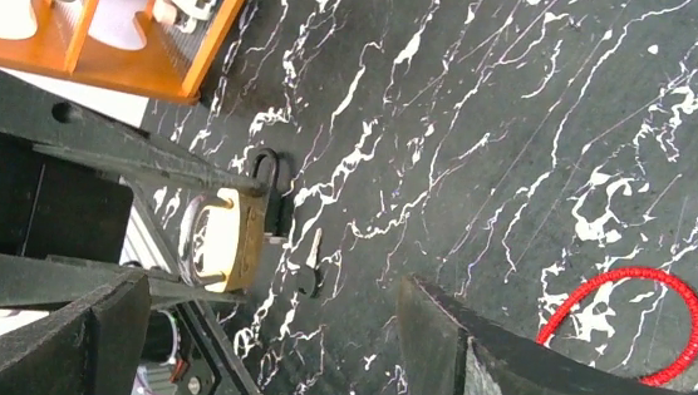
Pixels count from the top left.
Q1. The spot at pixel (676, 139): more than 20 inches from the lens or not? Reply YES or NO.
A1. NO

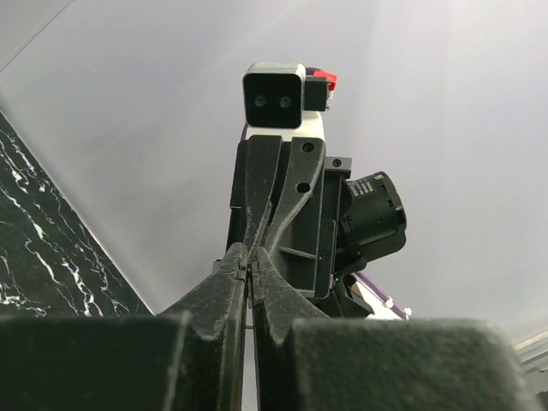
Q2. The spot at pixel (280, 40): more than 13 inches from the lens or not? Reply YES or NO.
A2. YES

